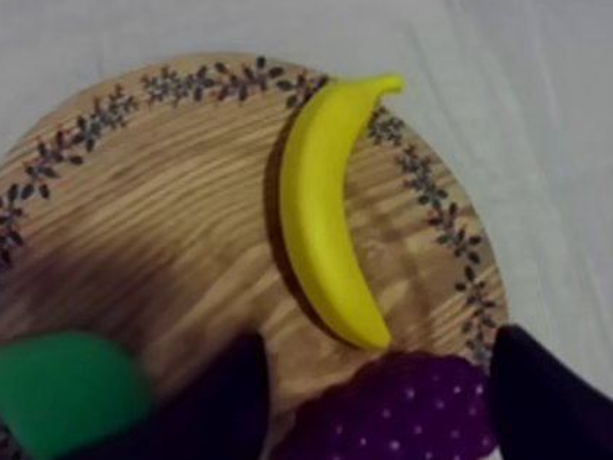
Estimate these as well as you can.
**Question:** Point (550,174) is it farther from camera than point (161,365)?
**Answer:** Yes

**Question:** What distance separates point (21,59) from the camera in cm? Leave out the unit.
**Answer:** 29.7

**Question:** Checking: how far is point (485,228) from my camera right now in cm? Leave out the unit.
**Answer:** 35.0

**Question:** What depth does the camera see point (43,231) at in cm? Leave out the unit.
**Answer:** 27.8

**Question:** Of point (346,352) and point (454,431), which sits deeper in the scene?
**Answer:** point (346,352)

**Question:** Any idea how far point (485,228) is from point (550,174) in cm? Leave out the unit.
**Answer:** 7.7

